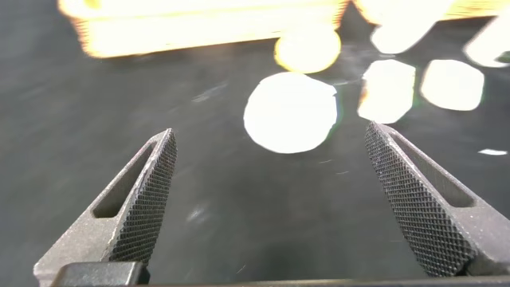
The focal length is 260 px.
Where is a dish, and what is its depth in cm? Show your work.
Pixel: (291, 112)
Opposite edges: (248, 97), (330, 130)
Size in the image = √((330 − 248)² + (130 − 97)²) = 88 px
True size ≈ 11.9 cm
Depth = focal length × true size ÷ size in the image = 260 × 11.9 ÷ 88 = 35.2 cm
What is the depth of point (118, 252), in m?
0.070
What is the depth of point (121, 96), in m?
0.335
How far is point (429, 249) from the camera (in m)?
0.081
